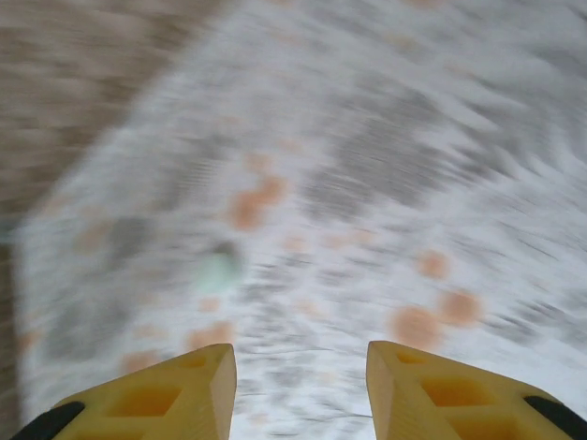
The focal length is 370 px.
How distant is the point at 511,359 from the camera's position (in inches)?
9.93

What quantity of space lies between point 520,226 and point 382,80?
0.175 m

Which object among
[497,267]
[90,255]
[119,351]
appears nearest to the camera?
[497,267]

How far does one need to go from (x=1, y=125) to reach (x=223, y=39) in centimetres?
41.7

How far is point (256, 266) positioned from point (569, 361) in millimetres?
277

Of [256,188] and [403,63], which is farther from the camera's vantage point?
[256,188]

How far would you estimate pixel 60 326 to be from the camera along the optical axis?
64.2 centimetres

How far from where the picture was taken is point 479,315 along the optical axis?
0.268 m

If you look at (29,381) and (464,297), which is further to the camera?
(29,381)

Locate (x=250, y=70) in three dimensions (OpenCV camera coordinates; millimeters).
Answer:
(-52, -181, 441)

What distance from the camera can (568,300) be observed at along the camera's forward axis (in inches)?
9.38

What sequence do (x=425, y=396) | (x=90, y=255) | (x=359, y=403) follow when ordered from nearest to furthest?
(x=425, y=396)
(x=359, y=403)
(x=90, y=255)

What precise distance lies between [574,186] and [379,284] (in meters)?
0.157

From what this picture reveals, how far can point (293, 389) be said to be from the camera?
13.84 inches

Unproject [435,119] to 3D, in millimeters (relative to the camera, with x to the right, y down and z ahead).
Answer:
(119, -84, 304)

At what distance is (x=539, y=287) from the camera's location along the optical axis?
9.77 inches

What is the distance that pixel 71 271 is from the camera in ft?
2.110

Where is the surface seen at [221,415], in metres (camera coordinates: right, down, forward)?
(-0.016, 0.043, 0.080)

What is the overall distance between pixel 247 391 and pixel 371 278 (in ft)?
0.609

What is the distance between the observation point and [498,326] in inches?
10.22

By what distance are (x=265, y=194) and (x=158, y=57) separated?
1.081 ft

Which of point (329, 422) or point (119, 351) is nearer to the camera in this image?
point (329, 422)

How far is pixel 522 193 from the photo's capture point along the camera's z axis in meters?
0.261
